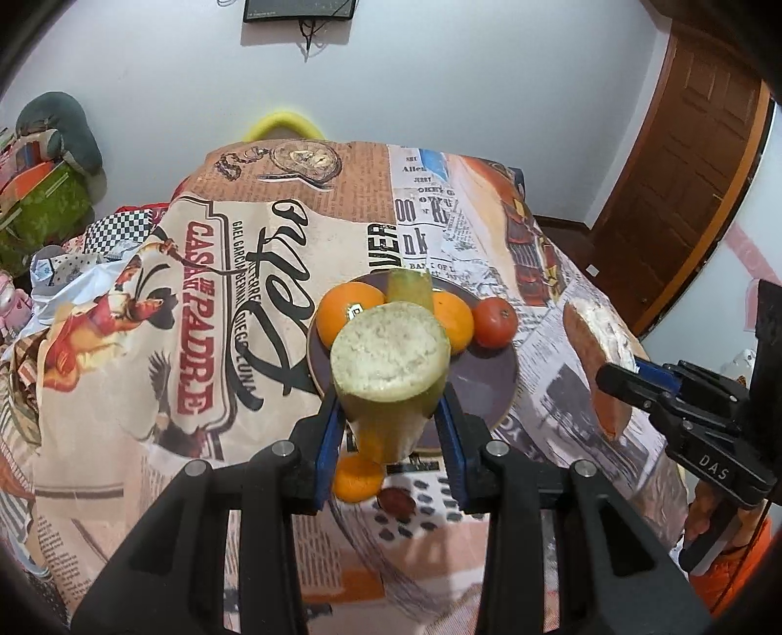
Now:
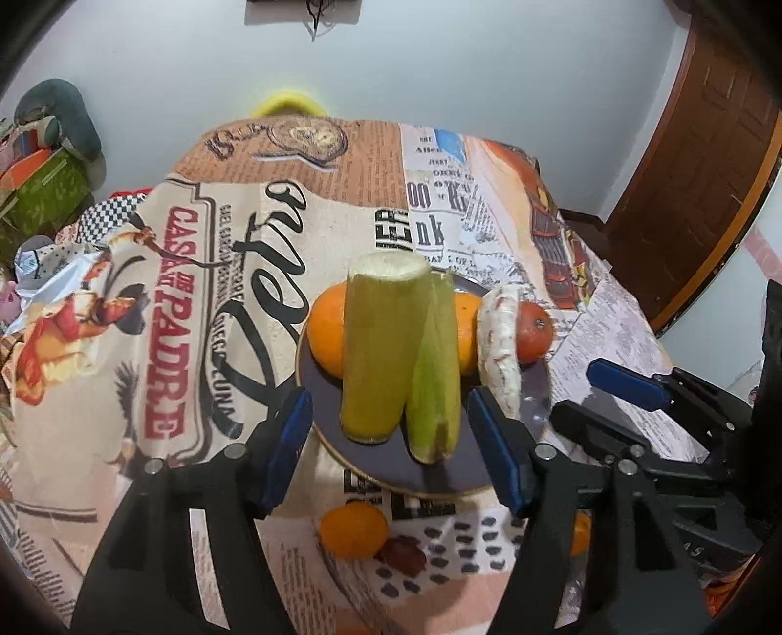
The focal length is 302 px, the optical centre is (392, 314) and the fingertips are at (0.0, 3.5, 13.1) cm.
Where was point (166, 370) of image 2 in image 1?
[195, 358]
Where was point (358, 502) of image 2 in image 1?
[358, 459]
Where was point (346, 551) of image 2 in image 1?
[349, 499]
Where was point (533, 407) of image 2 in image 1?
[502, 383]
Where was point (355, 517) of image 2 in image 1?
[356, 472]
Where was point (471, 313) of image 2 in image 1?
[446, 307]
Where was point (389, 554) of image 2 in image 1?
[385, 502]
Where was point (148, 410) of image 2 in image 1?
[180, 389]
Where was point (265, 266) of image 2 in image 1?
[276, 273]
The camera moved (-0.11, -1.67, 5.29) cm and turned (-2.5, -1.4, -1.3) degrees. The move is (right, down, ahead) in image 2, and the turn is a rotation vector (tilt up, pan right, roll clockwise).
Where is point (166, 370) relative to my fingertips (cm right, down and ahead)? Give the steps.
In image 1: (195, 358)
Lens distortion: too large to triangulate
Depth by eye ≈ 17.4 cm
Right of the camera ≈ -16.7 cm
Down from the camera ≈ 4.2 cm
From the fingertips = (right, down, depth) − fingertips = (-16.7, 4.2, 17.4) − (0.0, 3.5, 13.1) = (-16.7, 0.7, 4.3) cm
If I closed now, would that point be between the fingertips? no
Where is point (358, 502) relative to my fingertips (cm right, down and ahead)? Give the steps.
In image 1: (358, 459)
Lens distortion: too large to triangulate
Depth by eye ≈ 14.3 cm
Right of the camera ≈ -1.9 cm
Down from the camera ≈ 10.4 cm
From the fingertips = (right, down, depth) − fingertips = (-1.9, 10.4, 14.3) − (0.0, 3.5, 13.1) = (-1.9, 6.9, 1.2) cm
If I closed now, would that point be between the fingertips? no
